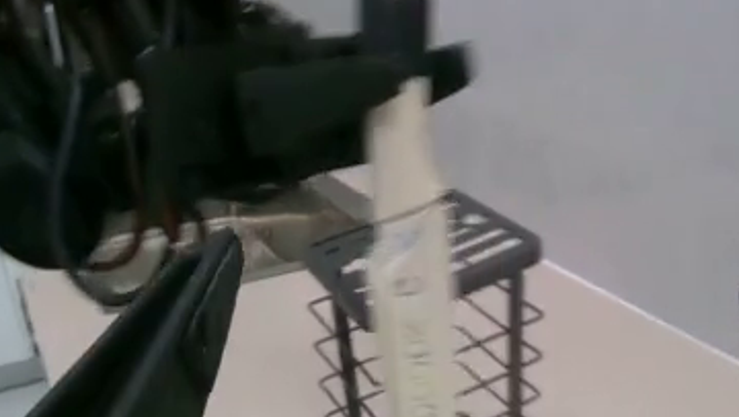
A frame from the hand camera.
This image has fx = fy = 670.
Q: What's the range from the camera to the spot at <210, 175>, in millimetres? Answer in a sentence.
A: The distance from the camera to the spot at <210, 175> is 226 millimetres.
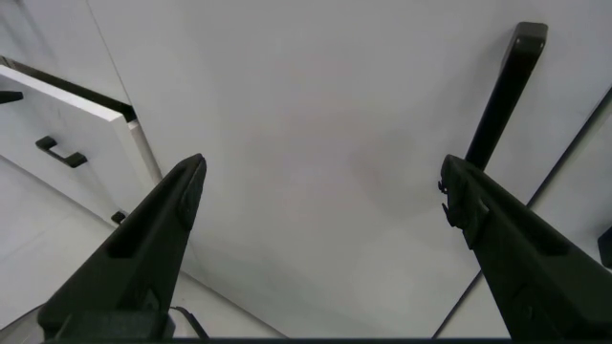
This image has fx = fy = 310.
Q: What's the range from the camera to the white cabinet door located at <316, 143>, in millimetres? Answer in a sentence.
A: The distance from the camera to the white cabinet door located at <316, 143> is 233 millimetres.
